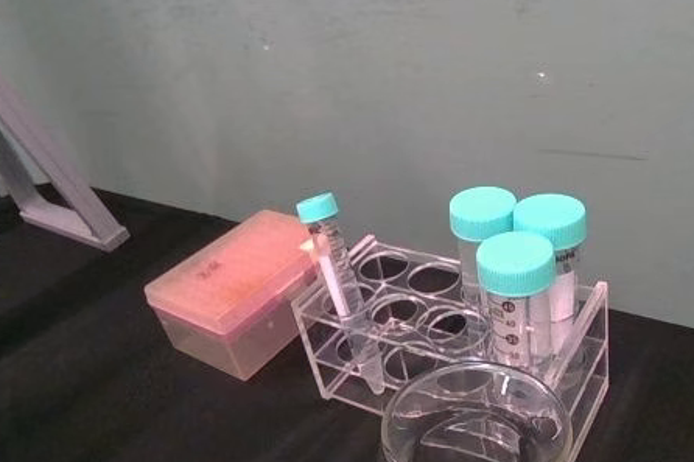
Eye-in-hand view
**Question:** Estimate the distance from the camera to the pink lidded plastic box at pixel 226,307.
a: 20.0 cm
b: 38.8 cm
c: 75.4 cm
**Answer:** b: 38.8 cm

